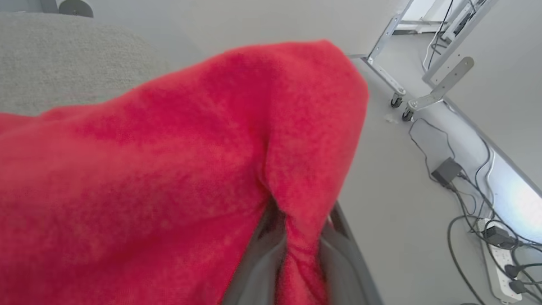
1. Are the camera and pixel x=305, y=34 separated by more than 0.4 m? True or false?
True
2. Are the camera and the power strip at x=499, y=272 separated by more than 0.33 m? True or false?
True
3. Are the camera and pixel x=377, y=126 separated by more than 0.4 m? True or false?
True
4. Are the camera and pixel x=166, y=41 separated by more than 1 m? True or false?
False
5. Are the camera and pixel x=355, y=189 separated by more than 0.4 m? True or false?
True
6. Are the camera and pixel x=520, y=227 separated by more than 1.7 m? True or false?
False
